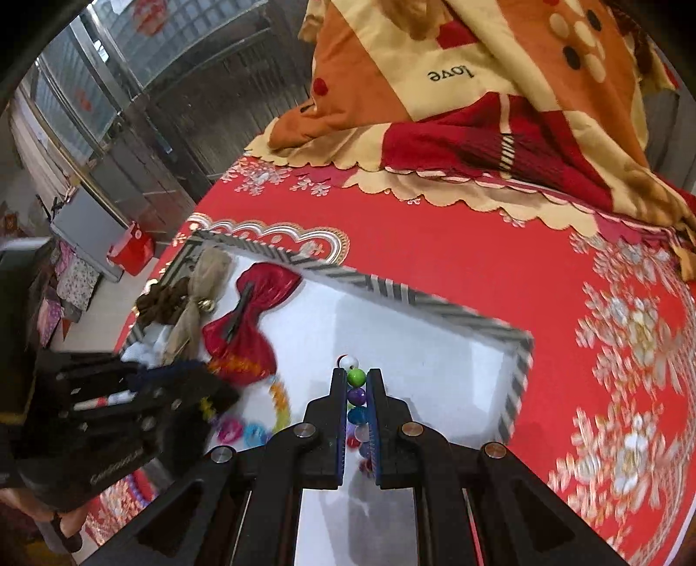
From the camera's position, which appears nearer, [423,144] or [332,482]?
[332,482]

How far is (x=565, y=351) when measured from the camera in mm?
149

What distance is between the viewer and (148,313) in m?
0.218

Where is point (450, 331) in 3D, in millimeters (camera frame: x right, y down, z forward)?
(68, 15, 174)

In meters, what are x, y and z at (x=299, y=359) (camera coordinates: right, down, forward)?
(-0.038, 0.037, 0.195)

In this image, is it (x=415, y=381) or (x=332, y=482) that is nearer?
(x=332, y=482)

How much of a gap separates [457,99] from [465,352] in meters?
0.295

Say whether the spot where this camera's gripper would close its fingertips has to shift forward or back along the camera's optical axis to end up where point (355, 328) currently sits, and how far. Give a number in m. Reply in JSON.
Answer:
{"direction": "forward", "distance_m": 0.066}

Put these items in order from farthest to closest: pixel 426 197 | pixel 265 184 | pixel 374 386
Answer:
pixel 265 184 → pixel 426 197 → pixel 374 386

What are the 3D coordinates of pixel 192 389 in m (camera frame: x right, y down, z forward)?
(-0.101, 0.051, 0.144)

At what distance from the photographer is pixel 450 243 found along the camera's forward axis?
0.698ft

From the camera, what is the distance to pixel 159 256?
180.1 cm

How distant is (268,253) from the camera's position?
0.712ft

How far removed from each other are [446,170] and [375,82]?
0.538 feet

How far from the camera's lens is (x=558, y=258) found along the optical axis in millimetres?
180

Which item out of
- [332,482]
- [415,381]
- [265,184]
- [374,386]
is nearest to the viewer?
[332,482]

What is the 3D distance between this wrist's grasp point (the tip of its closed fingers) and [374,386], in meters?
0.027

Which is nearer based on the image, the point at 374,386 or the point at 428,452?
the point at 428,452

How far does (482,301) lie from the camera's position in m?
0.184

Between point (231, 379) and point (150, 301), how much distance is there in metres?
0.135

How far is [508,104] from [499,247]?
0.651ft

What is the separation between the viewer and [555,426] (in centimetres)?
13.0

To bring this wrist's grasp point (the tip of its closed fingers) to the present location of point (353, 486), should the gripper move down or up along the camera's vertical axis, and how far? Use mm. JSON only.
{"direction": "down", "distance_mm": 78}

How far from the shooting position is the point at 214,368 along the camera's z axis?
0.614 ft

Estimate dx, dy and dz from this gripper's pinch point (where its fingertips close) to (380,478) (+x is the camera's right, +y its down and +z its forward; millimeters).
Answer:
(8, 13, -62)

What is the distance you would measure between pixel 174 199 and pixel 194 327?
4.064 feet

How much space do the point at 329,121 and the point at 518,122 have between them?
0.247m
